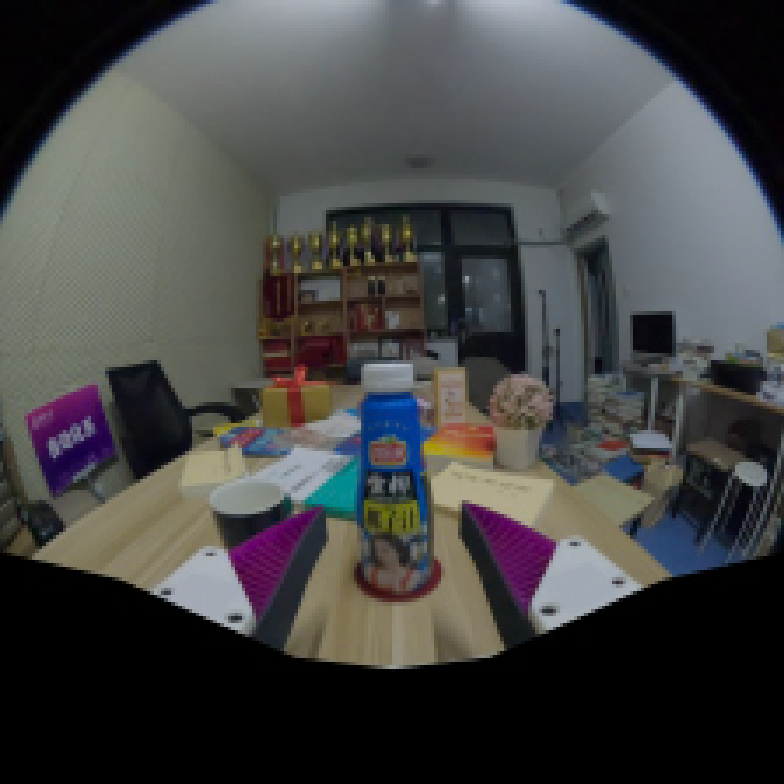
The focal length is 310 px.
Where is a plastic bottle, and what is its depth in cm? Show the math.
Pixel: (393, 509)
Endpoints: (362, 481), (425, 481)
Size in the image = 425 - 362 = 63 px
Physical size ≈ 4.8 cm
Depth = focal length · physical size / size in the image = 310 · 4.8 / 63 = 23.6 cm
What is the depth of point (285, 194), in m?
3.204
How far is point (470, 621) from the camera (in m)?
0.205
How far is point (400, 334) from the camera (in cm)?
346.1
